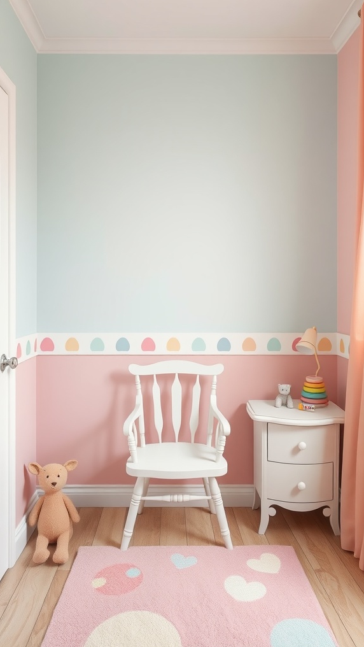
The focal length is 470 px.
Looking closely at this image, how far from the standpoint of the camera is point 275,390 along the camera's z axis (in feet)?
9.13

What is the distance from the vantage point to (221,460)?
2273 millimetres

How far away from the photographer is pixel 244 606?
72.8 inches

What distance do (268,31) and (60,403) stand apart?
241cm

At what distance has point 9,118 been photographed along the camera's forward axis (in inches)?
84.7

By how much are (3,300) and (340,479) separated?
6.63 feet

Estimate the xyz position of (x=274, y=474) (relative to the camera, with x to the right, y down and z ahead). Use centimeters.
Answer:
(48, 78, 241)

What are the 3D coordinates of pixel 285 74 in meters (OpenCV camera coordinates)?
(0.60, -1.44, 2.70)

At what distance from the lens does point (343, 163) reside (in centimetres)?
263

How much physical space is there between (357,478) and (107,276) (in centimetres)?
168

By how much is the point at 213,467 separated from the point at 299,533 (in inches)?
26.5

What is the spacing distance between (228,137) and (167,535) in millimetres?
2217

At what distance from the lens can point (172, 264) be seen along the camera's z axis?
8.93ft

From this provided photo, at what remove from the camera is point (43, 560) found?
2.13 meters

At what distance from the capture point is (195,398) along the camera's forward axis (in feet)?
8.69

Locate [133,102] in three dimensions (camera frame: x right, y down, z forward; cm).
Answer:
(-28, -127, 269)

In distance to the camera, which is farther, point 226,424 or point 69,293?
point 69,293

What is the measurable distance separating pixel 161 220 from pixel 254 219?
54 centimetres

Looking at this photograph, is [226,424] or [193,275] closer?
[226,424]

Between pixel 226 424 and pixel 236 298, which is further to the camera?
pixel 236 298

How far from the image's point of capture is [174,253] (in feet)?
8.91
